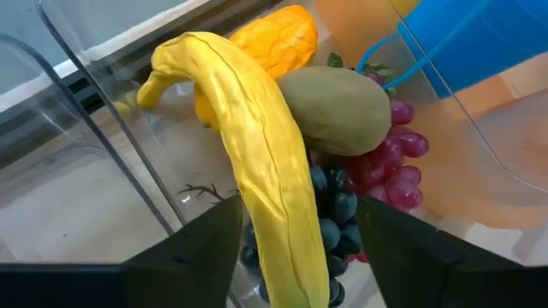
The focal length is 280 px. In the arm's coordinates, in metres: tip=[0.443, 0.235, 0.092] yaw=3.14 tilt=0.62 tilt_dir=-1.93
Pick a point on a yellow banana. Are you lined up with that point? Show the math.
Yellow banana: at (266, 163)
Going straight down, the gripper lands at: (299, 205)
Gap right in the image: about -0.013 m
Gap up in the image: about 0.017 m
Image right, in the arm's axes = (cos(yaw), sin(yaw)) = (cos(3.14), sin(3.14)) = (-1.000, 0.002)
Image up, in the arm's axes = (-sin(yaw), cos(yaw)) = (-0.002, -1.000)
Move = gap right * image right + gap up * image up = -0.013 * (-1.000, 0.002) + 0.017 * (-0.002, -1.000) = (0.013, -0.017) m
Target = tip + move = (0.443, 0.235) + (0.013, -0.017) = (0.456, 0.218) m
Length of the move = sqrt(0.013^2 + (-0.017)^2) = 0.021 m
Lined up (within 0.02 m)? 0.021 >= 0.02, so no
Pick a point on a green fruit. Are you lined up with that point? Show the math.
Green fruit: at (333, 111)
Going straight down, the gripper lands at: (299, 205)
Gap right in the image: about 0.026 m
Gap up in the image: about 0.050 m
Image right, in the arm's axes = (cos(yaw), sin(yaw)) = (cos(3.14), sin(3.14)) = (-1.000, 0.002)
Image up, in the arm's axes = (-sin(yaw), cos(yaw)) = (-0.002, -1.000)
Move = gap right * image right + gap up * image up = 0.026 * (-1.000, 0.002) + 0.050 * (-0.002, -1.000) = (-0.026, -0.050) m
Target = tip + move = (0.443, 0.235) + (-0.026, -0.050) = (0.417, 0.185) m
Length of the move = sqrt((-0.026)^2 + (-0.050)^2) = 0.056 m
Lined up (within 0.02 m)? 0.056 >= 0.02, so no
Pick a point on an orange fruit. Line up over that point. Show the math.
Orange fruit: at (266, 43)
Going straight down, the gripper lands at: (299, 205)
Gap right in the image: about -0.005 m
Gap up in the image: about 0.106 m
Image right, in the arm's axes = (cos(yaw), sin(yaw)) = (cos(3.14), sin(3.14)) = (-1.000, 0.002)
Image up, in the arm's axes = (-sin(yaw), cos(yaw)) = (-0.002, -1.000)
Move = gap right * image right + gap up * image up = -0.005 * (-1.000, 0.002) + 0.106 * (-0.002, -1.000) = (0.005, -0.106) m
Target = tip + move = (0.443, 0.235) + (0.005, -0.106) = (0.448, 0.129) m
Length of the move = sqrt(0.005^2 + (-0.106)^2) = 0.106 m
Lined up already (within 0.02 m)? 0.106 >= 0.02, so no
